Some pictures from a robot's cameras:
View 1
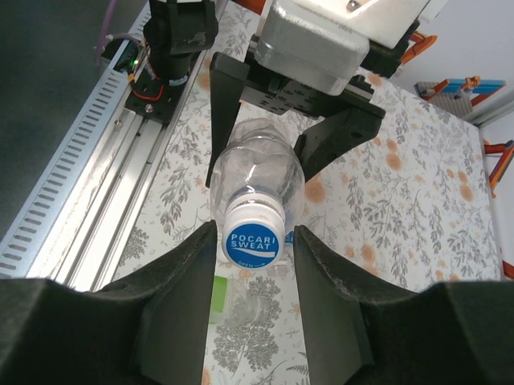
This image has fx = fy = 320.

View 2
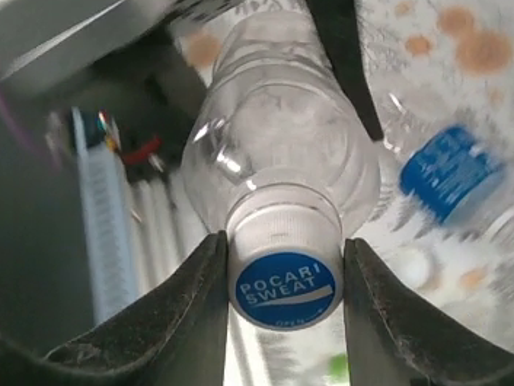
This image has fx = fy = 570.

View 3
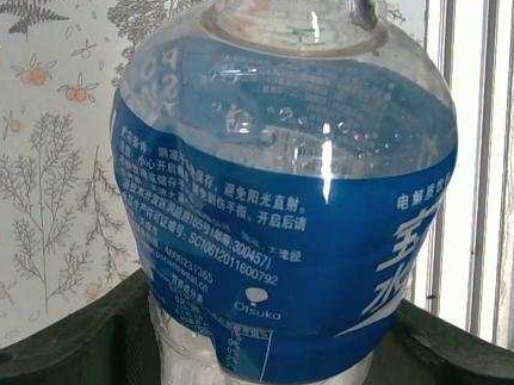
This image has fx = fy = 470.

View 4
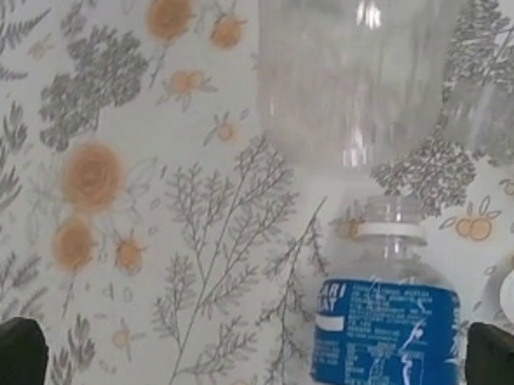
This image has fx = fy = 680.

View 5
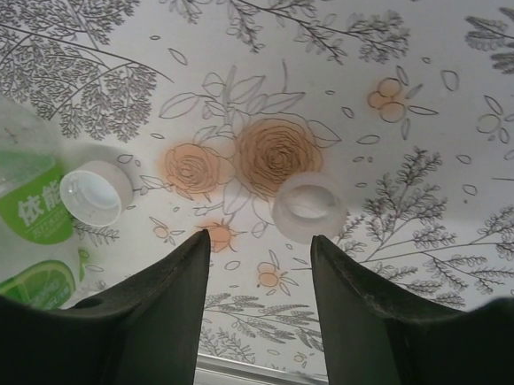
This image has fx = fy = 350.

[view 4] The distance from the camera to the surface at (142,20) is 16.4 inches.
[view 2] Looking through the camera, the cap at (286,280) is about 4.3 inches away.
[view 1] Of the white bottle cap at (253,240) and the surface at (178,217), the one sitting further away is the surface at (178,217).
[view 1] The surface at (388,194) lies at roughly 24.2 inches from the camera.
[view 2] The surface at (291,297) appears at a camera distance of 4.1 inches.
